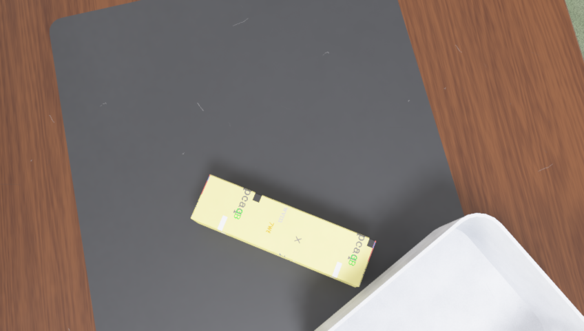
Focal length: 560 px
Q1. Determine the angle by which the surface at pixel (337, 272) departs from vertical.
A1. approx. 89 deg

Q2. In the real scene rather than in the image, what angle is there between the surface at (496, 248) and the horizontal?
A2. approx. 90 deg

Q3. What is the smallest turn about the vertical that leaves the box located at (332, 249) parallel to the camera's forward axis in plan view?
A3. approx. 66 deg

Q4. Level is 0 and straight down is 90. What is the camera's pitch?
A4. approx. 78 deg

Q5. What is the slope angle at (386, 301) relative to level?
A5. approx. 0 deg

